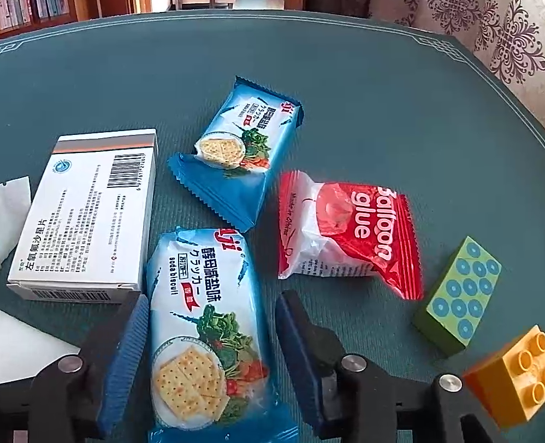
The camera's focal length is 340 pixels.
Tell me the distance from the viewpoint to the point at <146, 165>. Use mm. 163 mm
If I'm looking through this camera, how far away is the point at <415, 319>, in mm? 146 mm
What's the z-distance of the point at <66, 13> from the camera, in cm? 92.1 cm
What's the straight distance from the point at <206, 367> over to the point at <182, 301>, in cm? 2.8 cm
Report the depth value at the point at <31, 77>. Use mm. 254 mm
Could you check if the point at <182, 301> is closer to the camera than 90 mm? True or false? false
